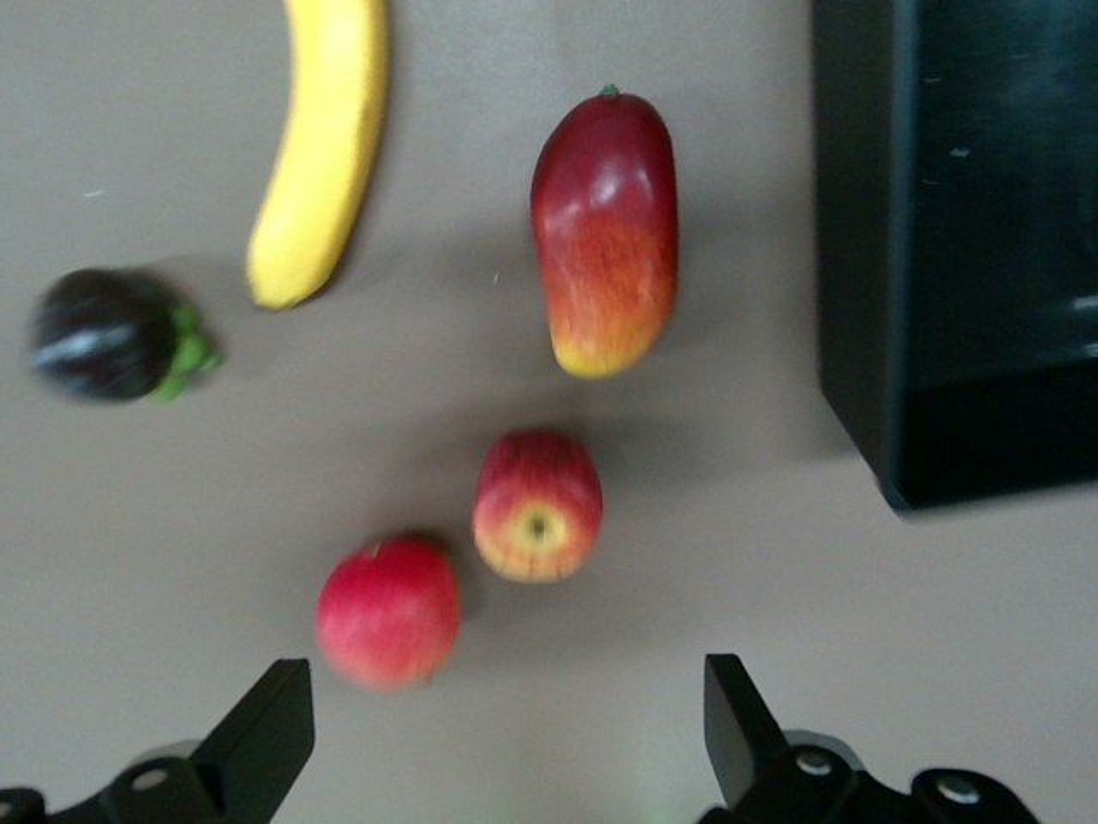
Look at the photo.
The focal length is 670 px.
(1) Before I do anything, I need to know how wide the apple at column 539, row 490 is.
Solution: About 62 millimetres
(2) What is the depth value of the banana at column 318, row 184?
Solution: About 276 millimetres
